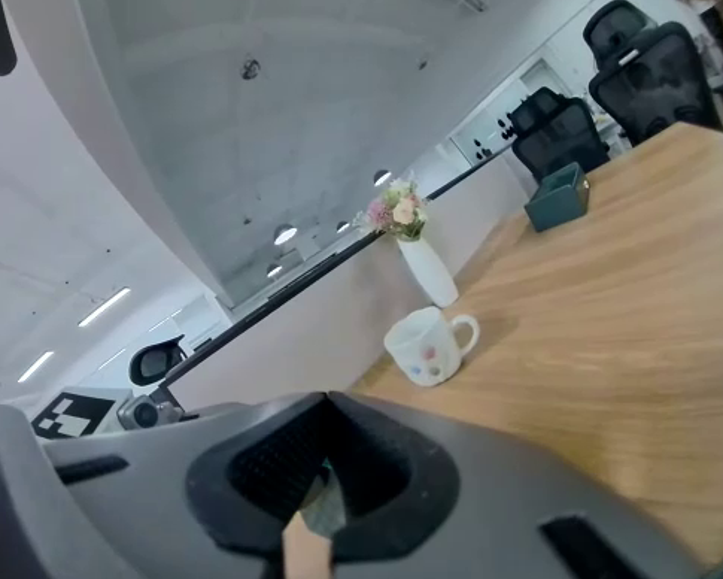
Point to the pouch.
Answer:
(325, 505)

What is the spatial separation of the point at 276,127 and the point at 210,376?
12.583 ft

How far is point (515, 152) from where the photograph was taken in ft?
3.722

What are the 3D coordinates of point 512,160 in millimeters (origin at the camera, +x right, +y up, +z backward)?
(952, 769, -1158)

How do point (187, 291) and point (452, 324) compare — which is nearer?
point (452, 324)

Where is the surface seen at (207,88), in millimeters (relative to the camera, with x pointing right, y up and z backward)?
(-1654, 2279, -1612)

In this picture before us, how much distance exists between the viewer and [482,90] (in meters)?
3.618

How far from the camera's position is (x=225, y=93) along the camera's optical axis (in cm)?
182.6

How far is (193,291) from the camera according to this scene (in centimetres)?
405.6

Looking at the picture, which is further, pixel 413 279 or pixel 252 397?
pixel 413 279

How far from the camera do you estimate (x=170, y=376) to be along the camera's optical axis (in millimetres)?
320

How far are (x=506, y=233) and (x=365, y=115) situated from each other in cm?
447.8

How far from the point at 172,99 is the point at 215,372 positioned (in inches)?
116.56

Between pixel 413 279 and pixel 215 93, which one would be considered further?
pixel 215 93

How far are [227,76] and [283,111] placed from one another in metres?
1.119

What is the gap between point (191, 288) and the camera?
13.218 feet

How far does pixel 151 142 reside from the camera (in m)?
1.649

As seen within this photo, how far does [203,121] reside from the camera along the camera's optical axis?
1.962m
